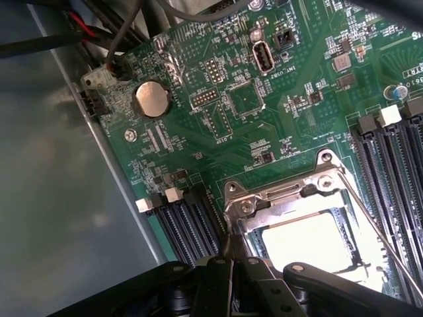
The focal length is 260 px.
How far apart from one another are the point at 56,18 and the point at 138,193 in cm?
11.8

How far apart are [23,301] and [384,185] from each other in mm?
173

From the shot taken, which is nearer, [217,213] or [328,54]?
[328,54]

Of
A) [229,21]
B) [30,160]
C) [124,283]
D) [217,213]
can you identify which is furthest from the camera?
[217,213]

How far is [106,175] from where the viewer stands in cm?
15.9

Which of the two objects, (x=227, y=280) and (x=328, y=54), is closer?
(x=227, y=280)

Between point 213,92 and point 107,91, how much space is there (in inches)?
2.58

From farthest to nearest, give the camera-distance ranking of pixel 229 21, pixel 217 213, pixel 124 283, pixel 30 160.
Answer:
pixel 217 213, pixel 229 21, pixel 30 160, pixel 124 283

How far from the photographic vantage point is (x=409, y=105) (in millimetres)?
113

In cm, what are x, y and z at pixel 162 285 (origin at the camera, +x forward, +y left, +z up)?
(9.2, 1.7, -4.4)

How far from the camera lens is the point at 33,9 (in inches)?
5.71

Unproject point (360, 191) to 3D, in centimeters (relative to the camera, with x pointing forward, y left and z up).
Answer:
(14.4, -8.3, -1.7)

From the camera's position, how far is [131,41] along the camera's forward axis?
0.152 m

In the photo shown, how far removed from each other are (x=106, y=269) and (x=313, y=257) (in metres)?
0.116

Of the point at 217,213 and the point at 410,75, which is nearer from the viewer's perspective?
the point at 410,75

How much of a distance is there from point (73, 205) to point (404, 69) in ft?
0.576

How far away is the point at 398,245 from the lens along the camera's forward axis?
0.484ft

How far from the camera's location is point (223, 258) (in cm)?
10.9

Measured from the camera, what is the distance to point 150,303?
89 mm

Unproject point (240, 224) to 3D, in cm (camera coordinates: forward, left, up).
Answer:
(15.7, -1.8, -3.8)

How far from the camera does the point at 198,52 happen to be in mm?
142

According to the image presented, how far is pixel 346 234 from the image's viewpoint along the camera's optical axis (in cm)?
14.8

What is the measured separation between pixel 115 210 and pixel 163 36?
104 millimetres
